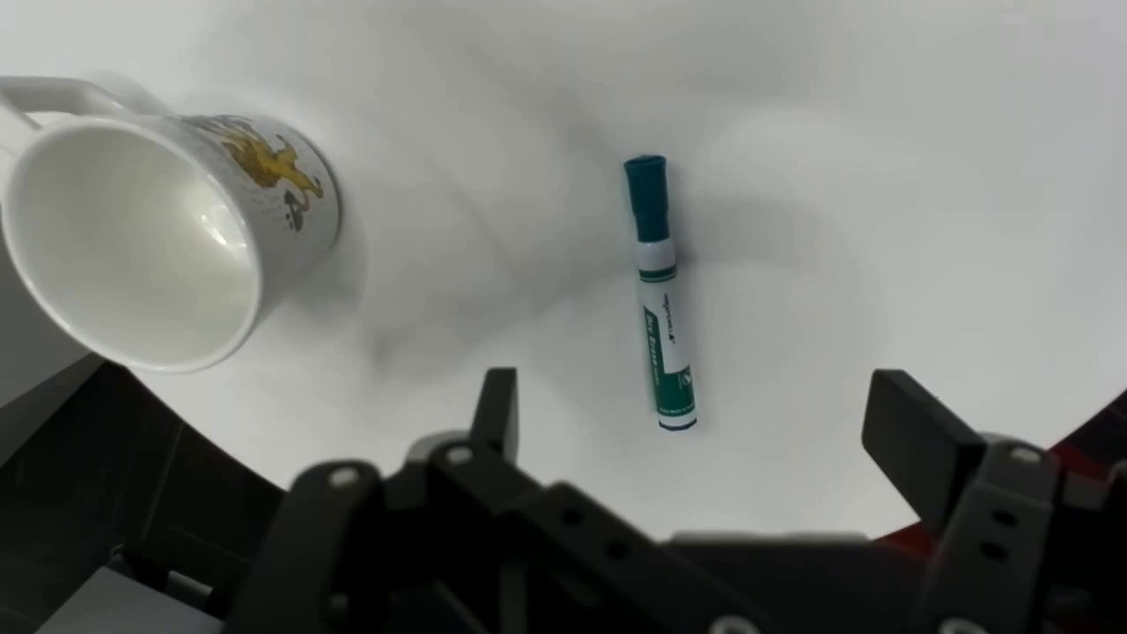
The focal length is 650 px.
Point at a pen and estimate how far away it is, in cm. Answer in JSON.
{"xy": [663, 300], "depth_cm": 29.4}
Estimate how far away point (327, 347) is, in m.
0.339
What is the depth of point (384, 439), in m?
0.361
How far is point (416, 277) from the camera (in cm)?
31.8
